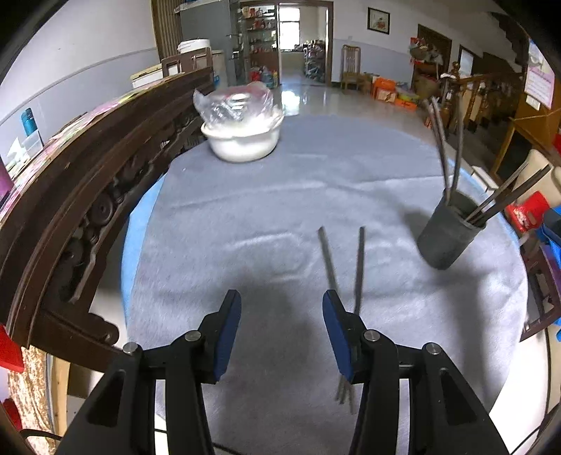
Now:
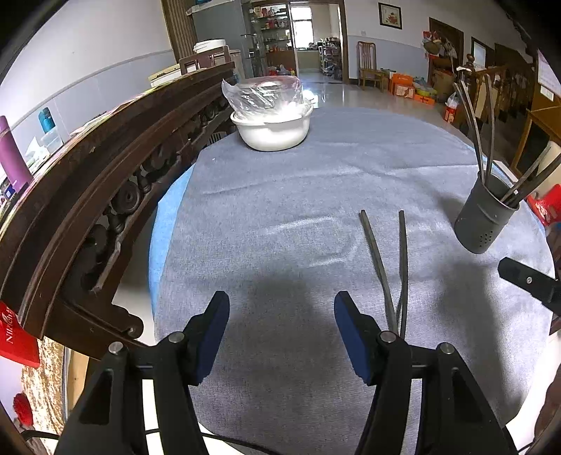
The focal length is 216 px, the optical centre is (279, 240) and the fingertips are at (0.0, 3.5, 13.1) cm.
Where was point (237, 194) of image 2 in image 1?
[203, 208]
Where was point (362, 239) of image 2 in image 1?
[319, 256]
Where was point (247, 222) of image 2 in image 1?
[210, 237]
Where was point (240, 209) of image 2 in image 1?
[205, 224]
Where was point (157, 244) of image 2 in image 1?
[129, 257]
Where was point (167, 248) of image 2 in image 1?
[137, 261]
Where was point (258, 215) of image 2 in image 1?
[221, 230]
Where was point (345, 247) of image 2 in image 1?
[302, 264]
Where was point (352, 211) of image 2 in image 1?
[313, 227]
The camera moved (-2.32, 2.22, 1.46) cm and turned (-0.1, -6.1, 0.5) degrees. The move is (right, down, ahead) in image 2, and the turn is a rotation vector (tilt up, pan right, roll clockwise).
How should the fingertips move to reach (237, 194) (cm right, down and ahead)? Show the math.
Same point in image 1: (203, 208)
Lens distortion: small
Without the rotation = (203, 208) rotated by (0.1, 6.1, -0.5) degrees = (228, 209)
Shift in y = 209 - 194 = 15 px
Pixels from centre = 209 - 240 = -31 px
Depth = (focal length * move down - pixels from centre * move ahead) / shift = (216 * 2.22 - (-31) * 1.46) / 15 = (479.52 - (-45.26)) / 15 = 524.78 / 15 = 35.0 cm
Right of the camera ≈ -7.1 cm
Down from the camera ≈ -7.7 cm
From the fingertips = (right, down, depth) - fingertips = (-7.1, -7.7, 35.0) - (0.0, 3.5, 13.1) = (-7.1, -11.2, 21.9) cm
Between the fingers? no
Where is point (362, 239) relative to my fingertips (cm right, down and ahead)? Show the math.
Same point in image 1: (319, 256)
Lens distortion: too large to triangulate
Depth ≈ 26.6 cm
Right of the camera ≈ 10.8 cm
Down from the camera ≈ -0.1 cm
From the fingertips = (right, down, depth) - fingertips = (10.8, -0.1, 26.6) - (0.0, 3.5, 13.1) = (10.8, -3.6, 13.5) cm
Between the fingers? no
